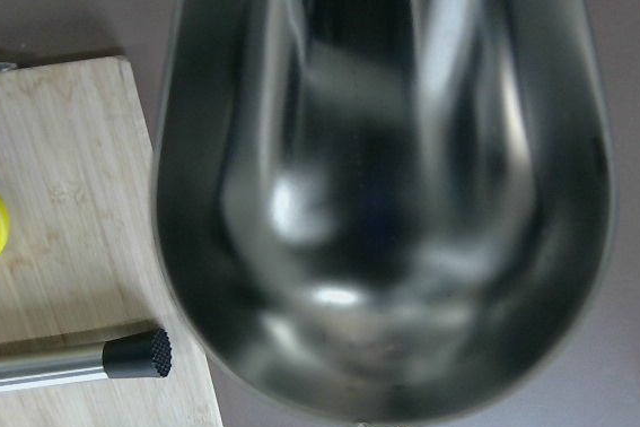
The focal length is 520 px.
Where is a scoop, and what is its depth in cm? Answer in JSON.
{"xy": [384, 205], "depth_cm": 15.5}
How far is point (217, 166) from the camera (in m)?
0.157
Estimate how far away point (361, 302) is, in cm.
15.0
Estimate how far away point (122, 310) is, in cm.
34.3
